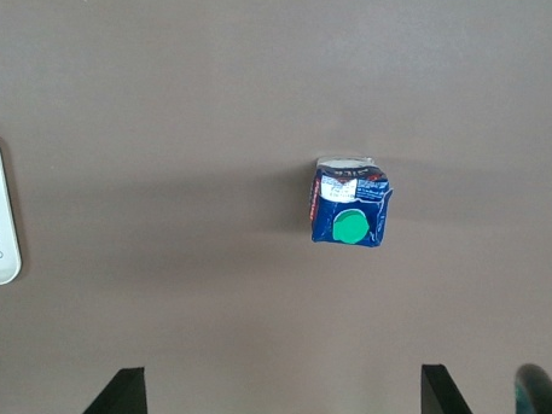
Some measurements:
1. Along the gripper's pointing direction, how far is the fingertip plane from the milk seen at (348, 204), in millimeters?
273 mm.
2. So is the milk seen at (348, 204) left of the fingers, or right of them?
Right.
